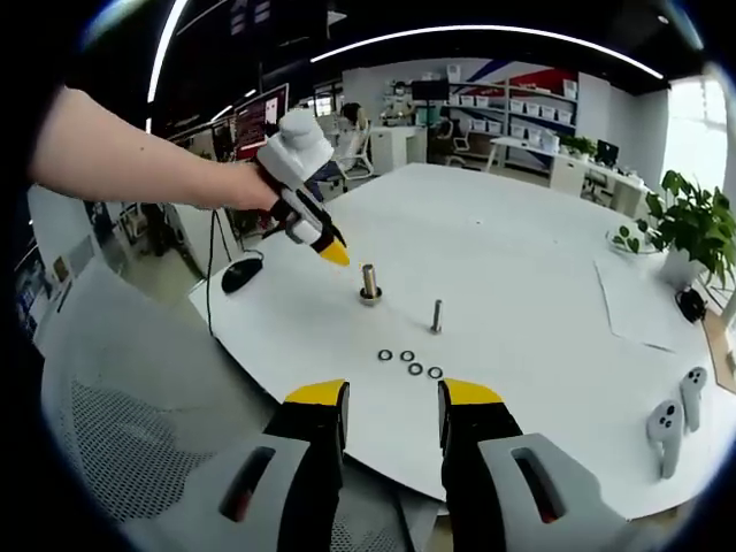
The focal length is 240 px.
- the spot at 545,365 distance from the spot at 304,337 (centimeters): 35.5
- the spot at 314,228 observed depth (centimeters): 27.7
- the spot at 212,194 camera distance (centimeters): 19.9
